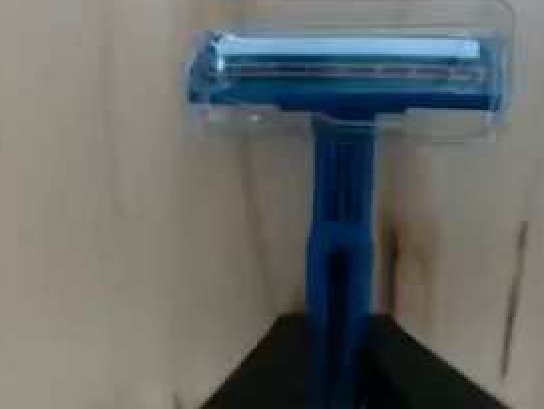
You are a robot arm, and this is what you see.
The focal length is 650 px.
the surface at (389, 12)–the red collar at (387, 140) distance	Red collar not found.
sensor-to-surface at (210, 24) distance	9 cm.
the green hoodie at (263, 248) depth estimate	Not in view.
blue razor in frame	Yes.
